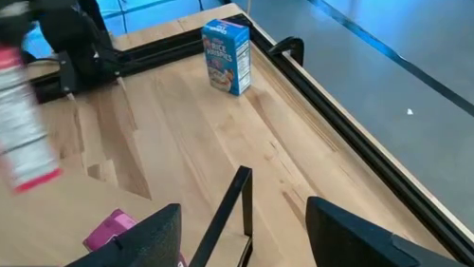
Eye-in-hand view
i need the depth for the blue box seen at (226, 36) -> 51.1 cm
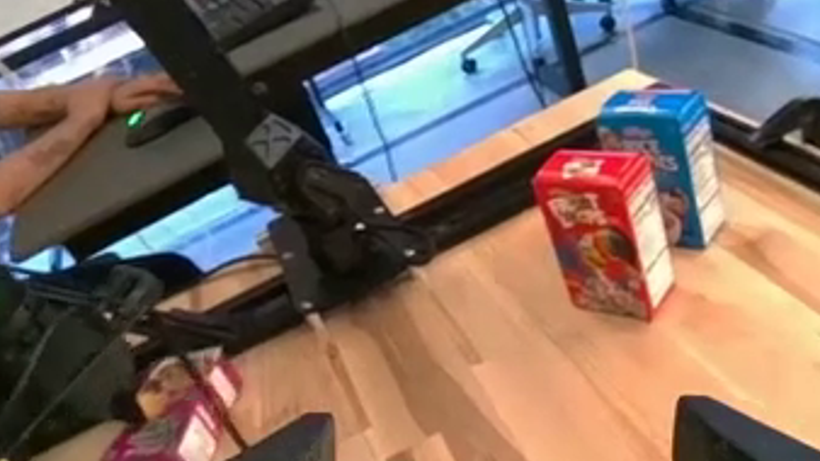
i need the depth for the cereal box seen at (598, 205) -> 54.5 cm
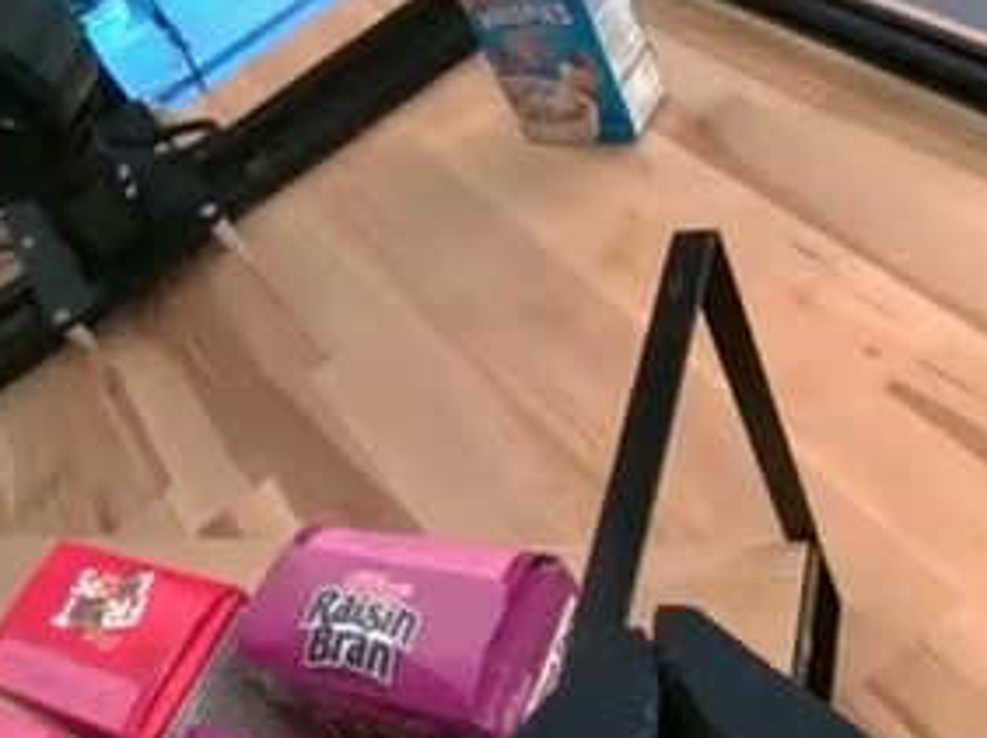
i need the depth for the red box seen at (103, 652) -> 27.4 cm
